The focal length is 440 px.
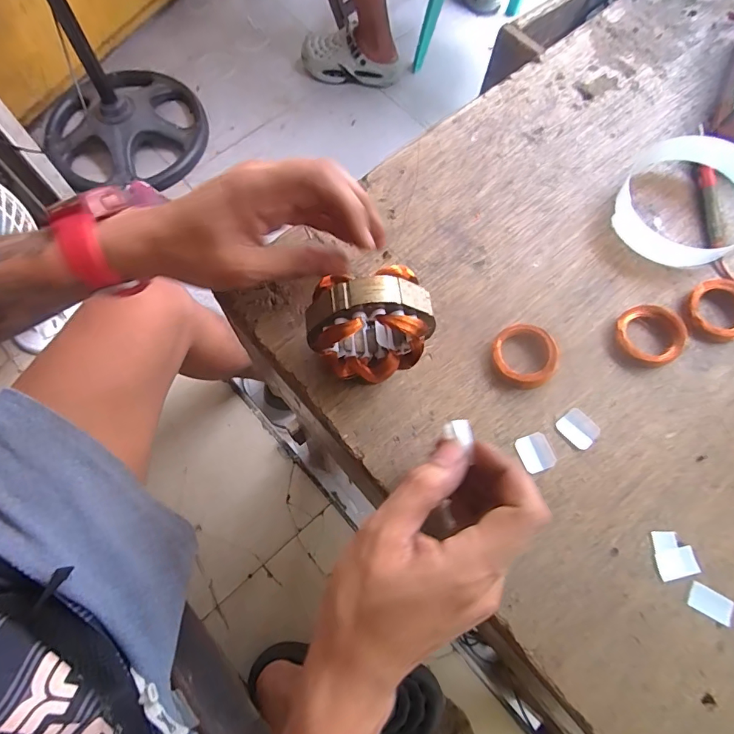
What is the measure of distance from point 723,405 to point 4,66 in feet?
5.543

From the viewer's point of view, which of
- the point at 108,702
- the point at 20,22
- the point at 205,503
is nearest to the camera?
the point at 108,702

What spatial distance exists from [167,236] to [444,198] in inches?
8.61

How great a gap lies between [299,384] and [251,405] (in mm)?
541

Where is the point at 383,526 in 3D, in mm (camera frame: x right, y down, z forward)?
(7, 80, 215)

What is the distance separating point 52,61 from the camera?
120.4 cm

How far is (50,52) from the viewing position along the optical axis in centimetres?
118.5

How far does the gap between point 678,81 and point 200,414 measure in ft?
2.564

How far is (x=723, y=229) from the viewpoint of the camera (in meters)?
0.361

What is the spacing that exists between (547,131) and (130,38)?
1499mm

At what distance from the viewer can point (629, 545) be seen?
27.8cm

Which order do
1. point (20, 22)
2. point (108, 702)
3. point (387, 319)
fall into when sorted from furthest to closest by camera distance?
1. point (20, 22)
2. point (108, 702)
3. point (387, 319)

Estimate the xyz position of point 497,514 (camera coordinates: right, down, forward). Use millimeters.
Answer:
(60, 69, 204)

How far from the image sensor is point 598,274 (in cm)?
34.4

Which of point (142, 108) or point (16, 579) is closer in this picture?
point (16, 579)

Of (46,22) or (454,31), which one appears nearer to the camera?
(46,22)

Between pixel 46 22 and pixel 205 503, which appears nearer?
pixel 205 503

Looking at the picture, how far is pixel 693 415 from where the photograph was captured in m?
0.308

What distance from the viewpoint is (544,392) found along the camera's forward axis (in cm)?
31.1

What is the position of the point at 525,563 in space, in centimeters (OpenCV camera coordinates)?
(9.6, 12.1, 26.8)

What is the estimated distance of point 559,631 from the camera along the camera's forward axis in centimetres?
25.6

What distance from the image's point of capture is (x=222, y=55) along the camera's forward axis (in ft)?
4.576

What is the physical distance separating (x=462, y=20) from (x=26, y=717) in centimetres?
181.3
